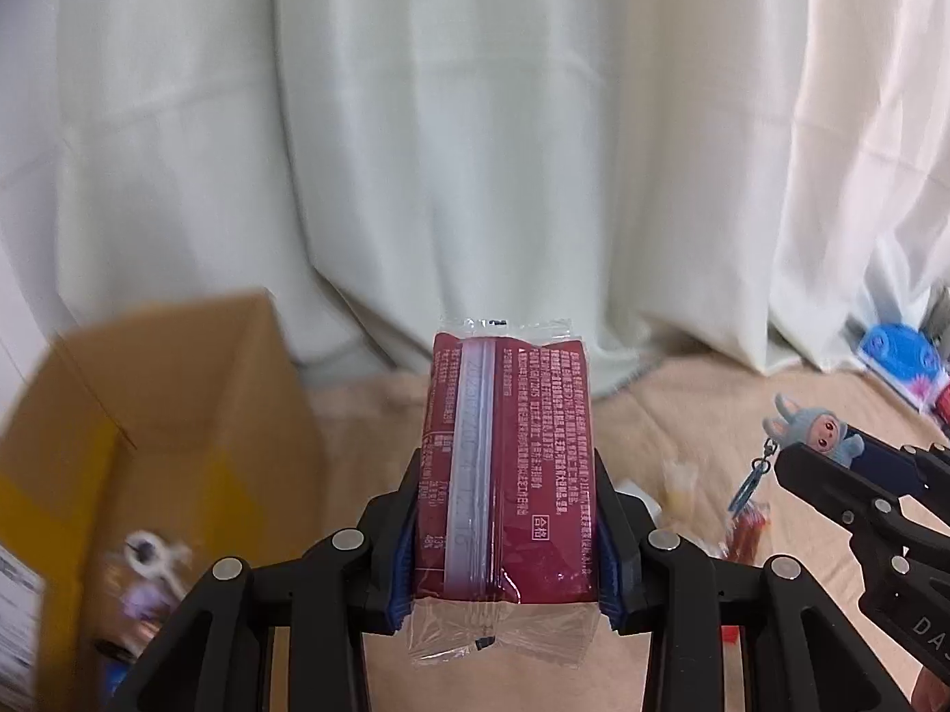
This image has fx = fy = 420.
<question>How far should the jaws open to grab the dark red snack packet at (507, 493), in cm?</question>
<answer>3.9 cm</answer>
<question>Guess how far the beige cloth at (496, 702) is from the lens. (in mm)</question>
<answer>198 mm</answer>
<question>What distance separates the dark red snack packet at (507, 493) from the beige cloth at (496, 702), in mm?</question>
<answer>224 mm</answer>
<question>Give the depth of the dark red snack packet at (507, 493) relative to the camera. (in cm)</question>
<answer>8.8 cm</answer>
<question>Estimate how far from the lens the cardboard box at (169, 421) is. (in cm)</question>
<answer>29.8 cm</answer>
